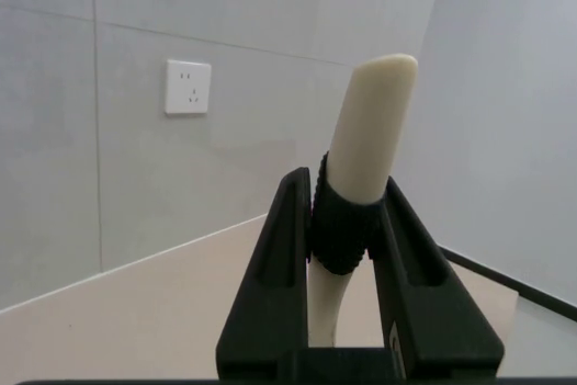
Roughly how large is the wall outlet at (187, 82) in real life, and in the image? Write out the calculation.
True size ≈ 8.5 cm
Endpoints: (186, 113), (189, 63)
Size in pixels = sqrt((189 - 186)^2 + (113 - 63)^2) = 50 px
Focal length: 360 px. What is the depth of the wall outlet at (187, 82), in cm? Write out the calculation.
Distance from the camera = focal length * true size / size in pixels = 360 * 8.5 / 50 = 61.2 cm
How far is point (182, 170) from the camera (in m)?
0.68
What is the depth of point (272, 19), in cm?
72.1
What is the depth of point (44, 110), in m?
0.45
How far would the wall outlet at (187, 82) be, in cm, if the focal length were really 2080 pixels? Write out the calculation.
Distance from the camera = focal length * true size / size in pixels = 2080 * 8.5 / 50 = 353.6 cm
